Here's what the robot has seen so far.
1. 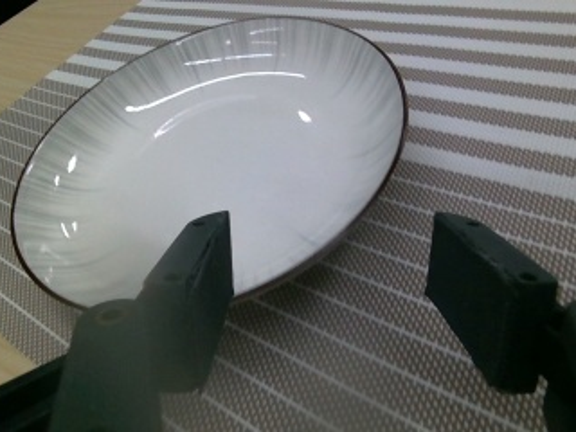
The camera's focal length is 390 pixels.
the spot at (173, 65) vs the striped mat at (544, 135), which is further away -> The spot at (173, 65)
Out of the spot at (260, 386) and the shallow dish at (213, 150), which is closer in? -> The spot at (260, 386)
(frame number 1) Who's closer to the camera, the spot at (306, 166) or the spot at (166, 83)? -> The spot at (306, 166)
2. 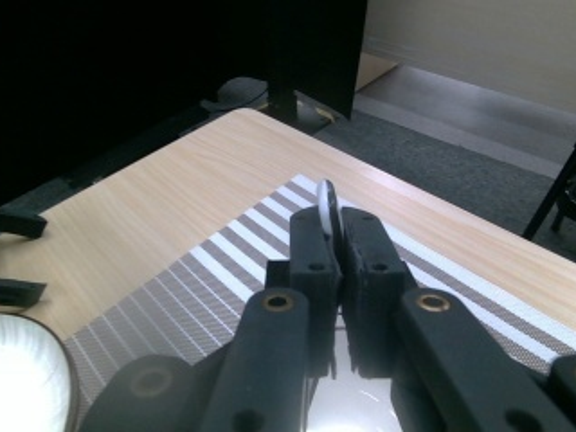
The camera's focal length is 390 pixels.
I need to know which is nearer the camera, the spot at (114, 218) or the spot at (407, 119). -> The spot at (114, 218)
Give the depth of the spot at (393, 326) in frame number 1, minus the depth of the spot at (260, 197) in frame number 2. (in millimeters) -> -278 millimeters
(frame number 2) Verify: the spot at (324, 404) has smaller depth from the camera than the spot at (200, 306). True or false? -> True
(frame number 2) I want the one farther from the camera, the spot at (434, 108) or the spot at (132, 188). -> The spot at (434, 108)
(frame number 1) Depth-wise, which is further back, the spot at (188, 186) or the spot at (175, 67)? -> The spot at (175, 67)
